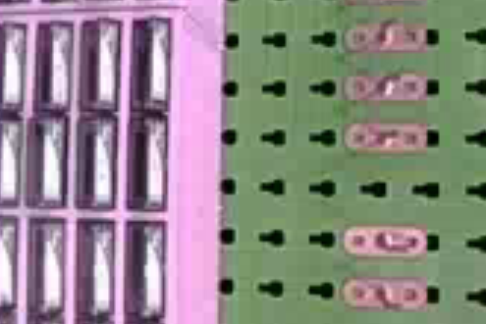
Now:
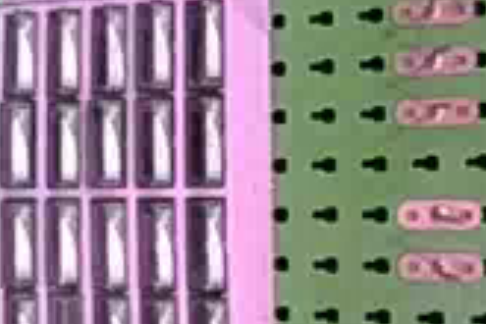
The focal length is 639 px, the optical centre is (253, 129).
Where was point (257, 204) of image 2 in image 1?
[202, 228]
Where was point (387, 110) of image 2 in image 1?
[337, 134]
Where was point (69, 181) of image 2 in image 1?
[7, 199]
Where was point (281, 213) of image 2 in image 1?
[228, 235]
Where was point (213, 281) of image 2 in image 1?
[151, 306]
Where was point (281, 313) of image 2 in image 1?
out of view
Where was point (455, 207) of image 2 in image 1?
[400, 234]
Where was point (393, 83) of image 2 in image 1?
[343, 108]
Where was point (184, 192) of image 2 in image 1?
[124, 215]
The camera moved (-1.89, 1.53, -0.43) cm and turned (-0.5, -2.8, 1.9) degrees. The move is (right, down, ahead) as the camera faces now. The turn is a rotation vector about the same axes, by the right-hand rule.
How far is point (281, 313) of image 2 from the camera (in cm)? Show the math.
Match in image 1: out of view, so can't triangulate
Depth by eye ≈ 64.5 cm
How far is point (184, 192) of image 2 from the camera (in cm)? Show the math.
Match in image 1: (124, 215)
Lens distortion: small
With the camera's turn undone = (124, 215) rotated by (0.5, 2.8, -1.9) degrees = (159, 212)
Disparity in x = 159 - 184 = -25 px
Pixels from centre = 159 - 253 = -94 px
Depth = (focal length · move right - pixels from centre · move ahead) / disparity = (639 · (-1.89) - (-94) · (-0.43)) / (-25) = (-1207.71 - 40.42) / (-25) = -1248.13 / (-25) = 49.9 cm
